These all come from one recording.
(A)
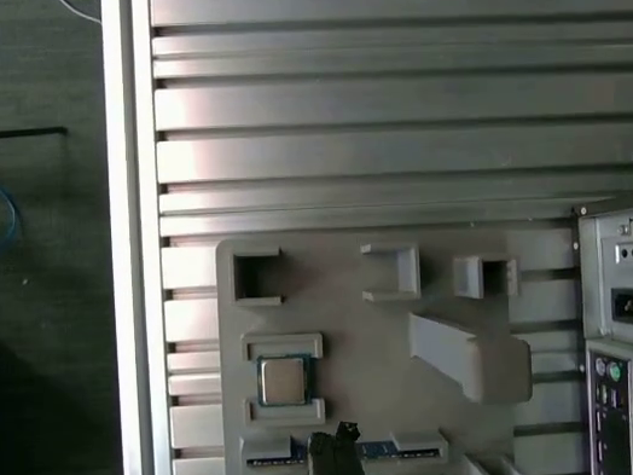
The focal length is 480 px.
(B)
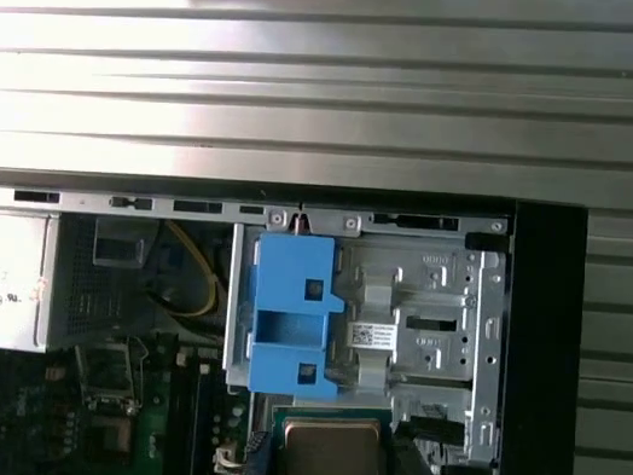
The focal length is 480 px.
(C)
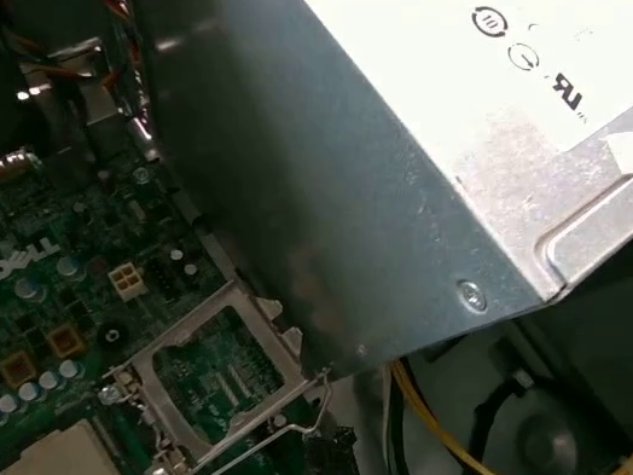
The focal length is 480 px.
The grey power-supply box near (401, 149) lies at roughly 7.6 cm from the camera.
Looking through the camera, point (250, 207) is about 15.8 cm away.
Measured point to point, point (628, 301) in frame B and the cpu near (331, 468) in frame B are 36.1 cm apart.
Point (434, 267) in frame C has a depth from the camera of 8.5 cm.
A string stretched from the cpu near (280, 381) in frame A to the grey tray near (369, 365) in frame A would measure 6.7 cm.
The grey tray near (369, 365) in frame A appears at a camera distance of 35.2 cm.
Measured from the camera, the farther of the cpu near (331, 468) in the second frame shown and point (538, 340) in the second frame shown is point (538, 340) in the second frame shown.
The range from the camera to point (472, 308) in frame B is 24.6 cm.
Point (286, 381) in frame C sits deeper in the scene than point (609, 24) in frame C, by 8.3 cm.
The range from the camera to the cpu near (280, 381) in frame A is 33.4 cm.
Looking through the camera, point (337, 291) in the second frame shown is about 24.9 cm away.
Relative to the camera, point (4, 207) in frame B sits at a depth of 26.6 cm.
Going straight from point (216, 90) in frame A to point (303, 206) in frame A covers 11.0 cm.
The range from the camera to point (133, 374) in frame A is 34.8 cm.
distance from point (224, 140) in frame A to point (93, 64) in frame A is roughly 105.5 cm
